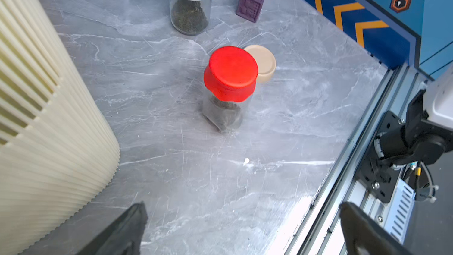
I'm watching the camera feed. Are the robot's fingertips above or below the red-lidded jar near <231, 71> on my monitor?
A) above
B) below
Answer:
B
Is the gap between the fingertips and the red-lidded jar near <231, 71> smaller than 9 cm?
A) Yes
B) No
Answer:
B
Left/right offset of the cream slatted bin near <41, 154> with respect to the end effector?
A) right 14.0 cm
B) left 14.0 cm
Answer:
B
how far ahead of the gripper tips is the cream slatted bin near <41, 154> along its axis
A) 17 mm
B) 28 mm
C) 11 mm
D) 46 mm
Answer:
D
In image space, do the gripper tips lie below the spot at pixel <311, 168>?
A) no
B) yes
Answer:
B
